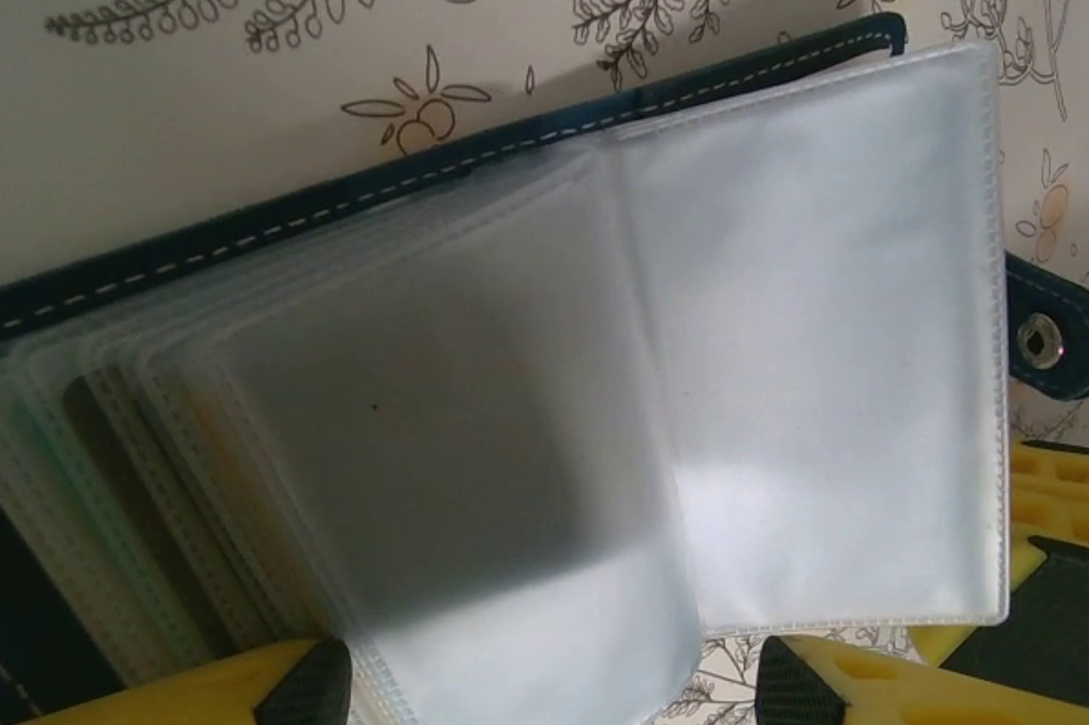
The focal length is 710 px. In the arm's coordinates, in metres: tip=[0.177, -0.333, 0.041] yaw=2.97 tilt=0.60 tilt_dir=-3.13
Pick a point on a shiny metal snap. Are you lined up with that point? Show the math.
Shiny metal snap: pixel (1040, 342)
Where the gripper would land if it went straight down: (506, 623)
Gap right in the image ≈ 0.095 m
Gap up in the image ≈ 0.032 m
Image right, in the arm's axes = (cos(yaw), sin(yaw)) = (cos(2.97), sin(2.97)) = (-0.985, 0.171)
Image up, in the arm's axes = (-sin(yaw), cos(yaw)) = (-0.171, -0.985)
Move = gap right × image right + gap up × image up = 0.095 × (-0.985, 0.171) + 0.032 × (-0.171, -0.985) = (-0.099, -0.015) m
Goal = tip + move = (0.177, -0.333) + (-0.099, -0.015) = (0.078, -0.348) m
Distance to move = √((-0.099)² + (-0.015)²) = 0.100 m
Lined up (within 0.02 m)? 0.100 ≥ 0.02, so no
